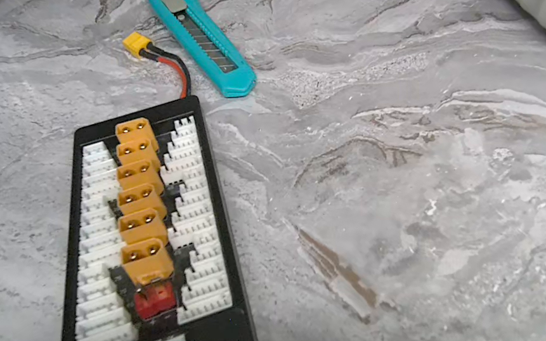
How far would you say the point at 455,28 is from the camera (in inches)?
10.88

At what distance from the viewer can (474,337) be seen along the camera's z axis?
15.4 centimetres

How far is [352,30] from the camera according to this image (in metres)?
0.292

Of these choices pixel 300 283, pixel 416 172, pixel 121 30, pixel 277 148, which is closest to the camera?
pixel 300 283

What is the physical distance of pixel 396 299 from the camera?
0.167 metres

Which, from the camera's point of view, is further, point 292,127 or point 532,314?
point 292,127

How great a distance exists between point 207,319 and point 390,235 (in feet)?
0.280

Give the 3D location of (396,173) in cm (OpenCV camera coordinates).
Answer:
(6.1, 0.1, 20.7)

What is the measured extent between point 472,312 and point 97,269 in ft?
0.488

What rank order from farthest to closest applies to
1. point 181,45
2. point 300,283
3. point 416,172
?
point 181,45
point 416,172
point 300,283

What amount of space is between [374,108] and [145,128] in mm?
123

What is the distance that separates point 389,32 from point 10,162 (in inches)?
9.66

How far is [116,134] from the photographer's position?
0.212 metres

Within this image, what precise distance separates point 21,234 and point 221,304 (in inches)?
4.70

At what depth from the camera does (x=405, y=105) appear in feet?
0.778

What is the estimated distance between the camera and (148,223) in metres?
0.179

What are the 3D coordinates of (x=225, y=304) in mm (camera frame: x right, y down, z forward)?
(-17, 46, 158)

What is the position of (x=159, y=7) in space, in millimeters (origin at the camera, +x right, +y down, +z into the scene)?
(-82, -111, 315)

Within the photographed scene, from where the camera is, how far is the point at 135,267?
0.541ft

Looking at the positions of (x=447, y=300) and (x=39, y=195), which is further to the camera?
(x=39, y=195)

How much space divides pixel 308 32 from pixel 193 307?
0.666 ft

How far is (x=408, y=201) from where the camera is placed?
19.5cm

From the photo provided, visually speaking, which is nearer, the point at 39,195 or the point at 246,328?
the point at 246,328
